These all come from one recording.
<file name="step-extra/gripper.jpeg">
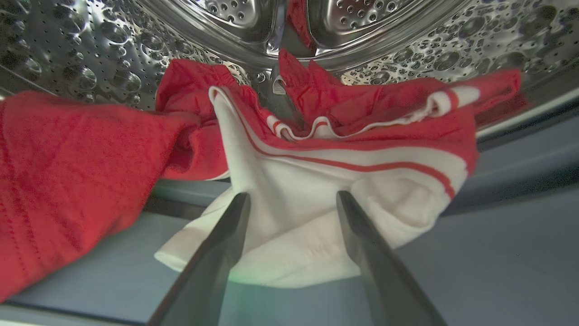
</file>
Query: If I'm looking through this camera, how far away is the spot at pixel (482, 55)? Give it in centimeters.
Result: 24.2
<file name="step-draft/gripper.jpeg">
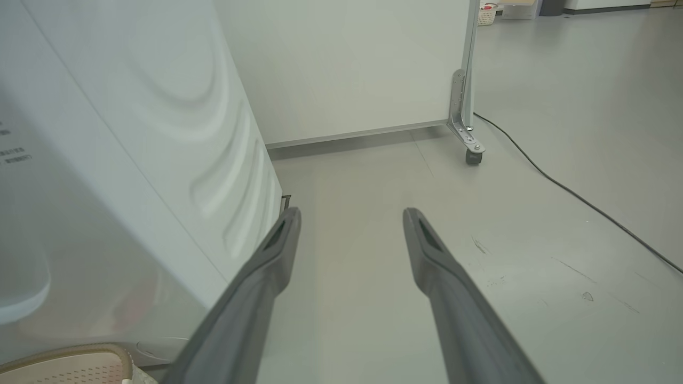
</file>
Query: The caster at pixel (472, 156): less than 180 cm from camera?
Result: Yes.
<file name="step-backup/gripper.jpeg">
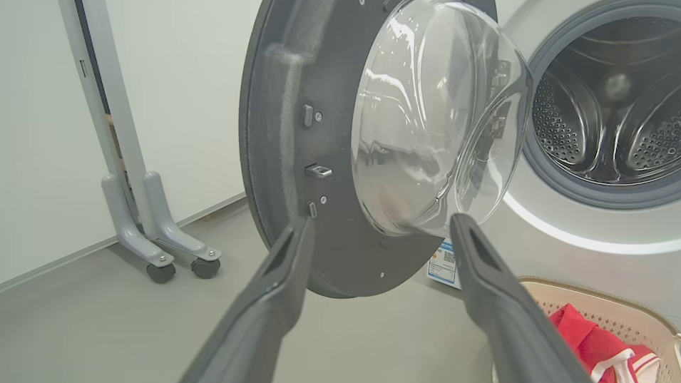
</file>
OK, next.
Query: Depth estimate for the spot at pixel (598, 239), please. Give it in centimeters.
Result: 57.0
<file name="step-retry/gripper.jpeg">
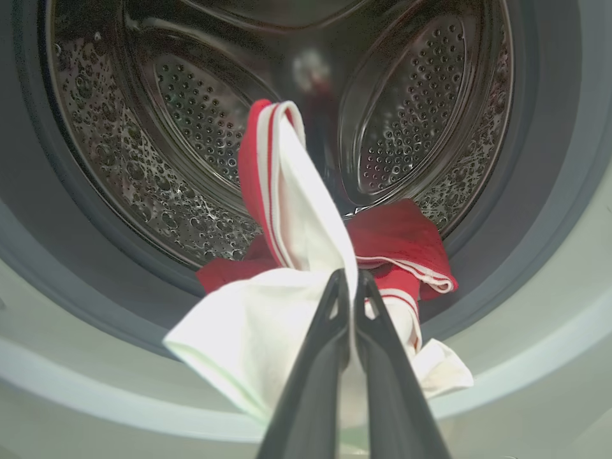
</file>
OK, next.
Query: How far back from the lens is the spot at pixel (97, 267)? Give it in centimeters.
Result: 21.4
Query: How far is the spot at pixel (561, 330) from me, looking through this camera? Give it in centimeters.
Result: 19.8
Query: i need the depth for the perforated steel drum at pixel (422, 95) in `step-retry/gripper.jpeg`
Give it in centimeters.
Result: 44.2
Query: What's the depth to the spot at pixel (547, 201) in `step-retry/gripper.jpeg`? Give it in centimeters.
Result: 15.3
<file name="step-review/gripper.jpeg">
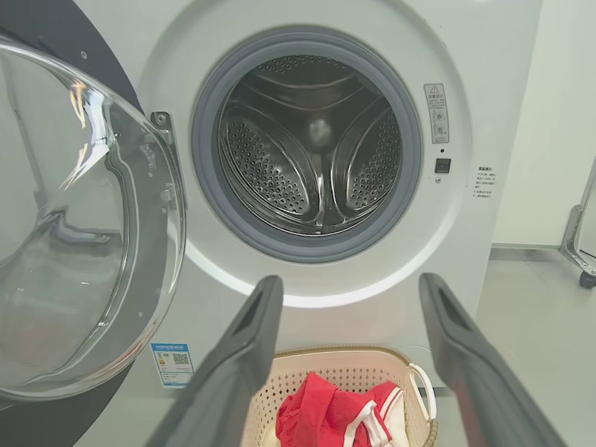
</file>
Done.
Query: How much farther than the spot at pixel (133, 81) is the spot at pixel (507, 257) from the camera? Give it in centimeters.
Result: 70.9
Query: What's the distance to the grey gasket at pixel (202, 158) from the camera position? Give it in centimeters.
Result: 53.9
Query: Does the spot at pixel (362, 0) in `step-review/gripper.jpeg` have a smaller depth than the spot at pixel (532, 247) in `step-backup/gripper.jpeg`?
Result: Yes.
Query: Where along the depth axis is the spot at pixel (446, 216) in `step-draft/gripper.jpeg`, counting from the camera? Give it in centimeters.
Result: 69.1
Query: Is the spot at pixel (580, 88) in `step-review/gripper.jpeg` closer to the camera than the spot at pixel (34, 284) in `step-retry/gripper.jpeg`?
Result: No.
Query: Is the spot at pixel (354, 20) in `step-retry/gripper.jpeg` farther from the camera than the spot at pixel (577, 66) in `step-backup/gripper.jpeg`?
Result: No.
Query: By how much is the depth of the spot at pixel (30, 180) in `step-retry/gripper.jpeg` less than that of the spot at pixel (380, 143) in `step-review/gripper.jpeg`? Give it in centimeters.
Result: 31.8
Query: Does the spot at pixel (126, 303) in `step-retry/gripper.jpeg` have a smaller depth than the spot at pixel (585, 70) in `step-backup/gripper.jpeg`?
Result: Yes.
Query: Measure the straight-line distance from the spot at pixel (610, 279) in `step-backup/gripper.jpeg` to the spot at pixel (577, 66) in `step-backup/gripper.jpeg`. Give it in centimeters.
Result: 37.3
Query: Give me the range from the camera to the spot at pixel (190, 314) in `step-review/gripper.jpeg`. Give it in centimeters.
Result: 62.0
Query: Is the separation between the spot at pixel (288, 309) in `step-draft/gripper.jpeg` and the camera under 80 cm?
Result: Yes.
